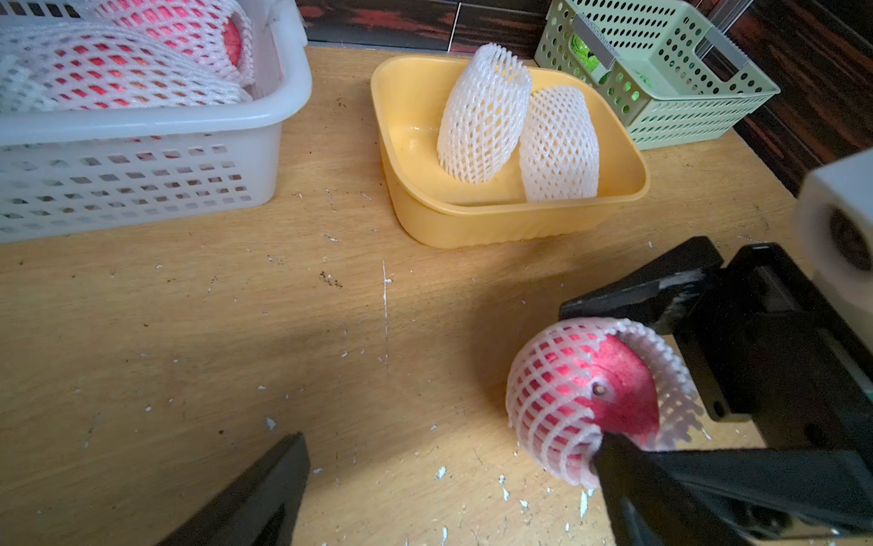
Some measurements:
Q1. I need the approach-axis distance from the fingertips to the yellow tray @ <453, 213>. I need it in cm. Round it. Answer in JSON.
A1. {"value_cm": 14}

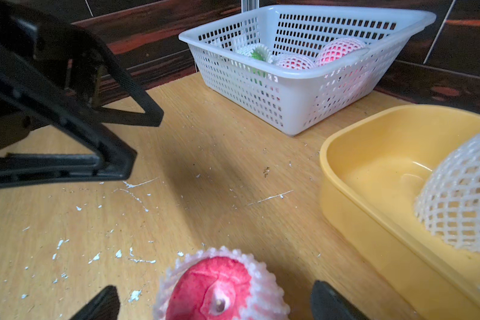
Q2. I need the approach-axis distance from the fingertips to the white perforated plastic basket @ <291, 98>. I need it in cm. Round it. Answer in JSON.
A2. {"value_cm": 20}

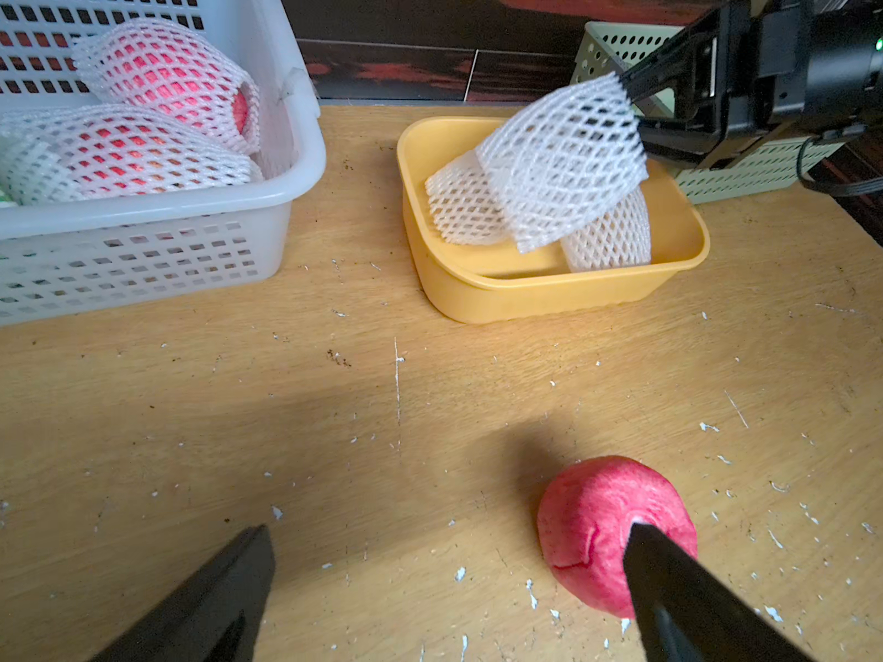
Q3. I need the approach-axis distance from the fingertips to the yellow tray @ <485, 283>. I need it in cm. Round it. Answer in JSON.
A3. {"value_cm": 16}

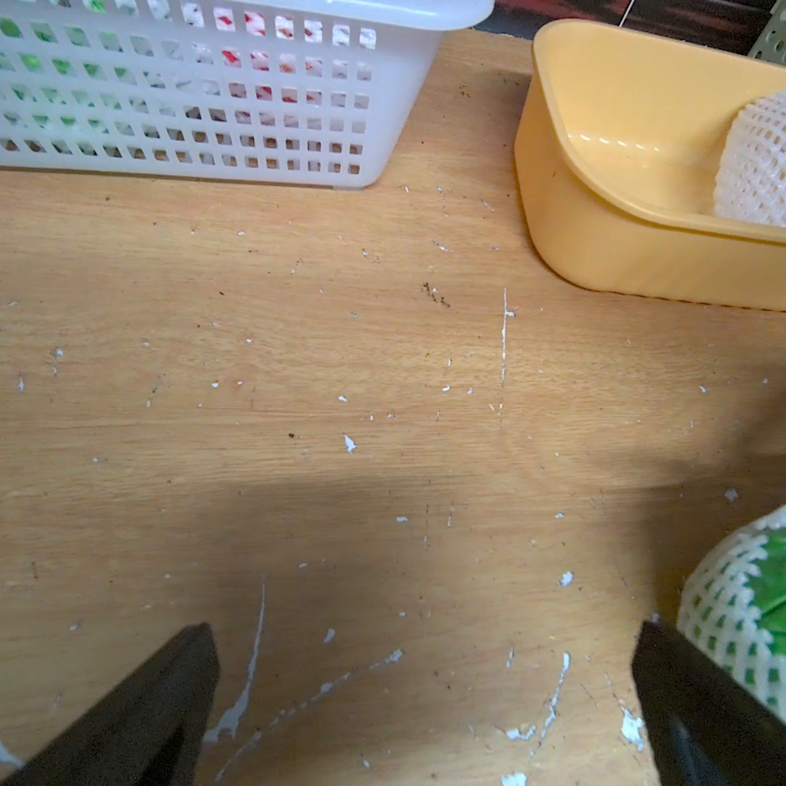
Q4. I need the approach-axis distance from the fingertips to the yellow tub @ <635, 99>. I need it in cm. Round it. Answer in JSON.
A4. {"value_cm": 29}

